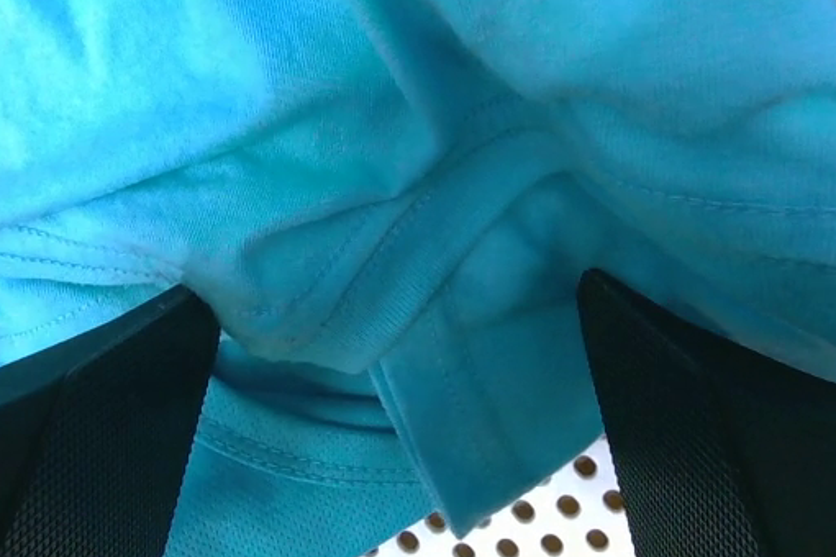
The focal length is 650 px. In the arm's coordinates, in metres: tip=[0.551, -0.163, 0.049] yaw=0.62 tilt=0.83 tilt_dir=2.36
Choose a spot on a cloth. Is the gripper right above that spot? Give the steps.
Cloth: at (361, 74)
Spot straight below the gripper: (396, 286)
Gap right in the picture ≈ 0.001 m
Gap up in the picture ≈ 0.045 m
Picture right, in the arm's axes = (cos(yaw), sin(yaw)) = (cos(0.62), sin(0.62)) = (0.814, 0.581)
Picture up, in the arm's axes = (-sin(yaw), cos(yaw)) = (-0.581, 0.814)
Move = gap right × picture right + gap up × picture up = 0.001 × (0.814, 0.581) + 0.045 × (-0.581, 0.814) = (-0.025, 0.037) m
New position = tip + move = (0.551, -0.163) + (-0.025, 0.037) = (0.526, -0.126) m
Length of the move = √((-0.025)² + 0.037²) = 0.045 m
Lined up (within 0.02 m)? 0.045 ≥ 0.02, so no
